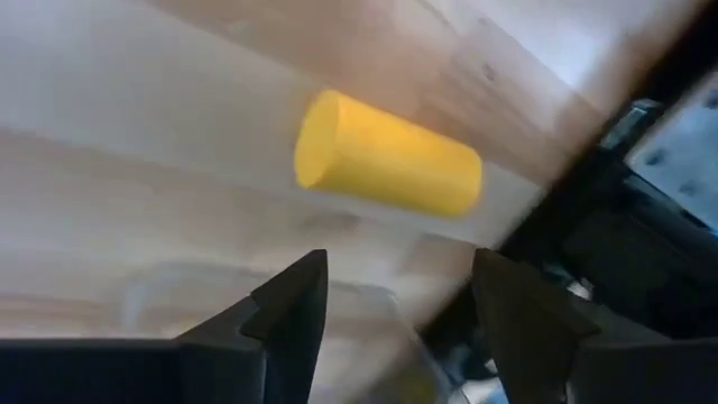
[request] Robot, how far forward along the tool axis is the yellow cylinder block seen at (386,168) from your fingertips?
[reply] 1.1 cm
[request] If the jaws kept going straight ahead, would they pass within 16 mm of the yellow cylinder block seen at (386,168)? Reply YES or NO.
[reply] NO
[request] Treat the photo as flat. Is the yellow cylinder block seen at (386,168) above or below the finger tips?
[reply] above
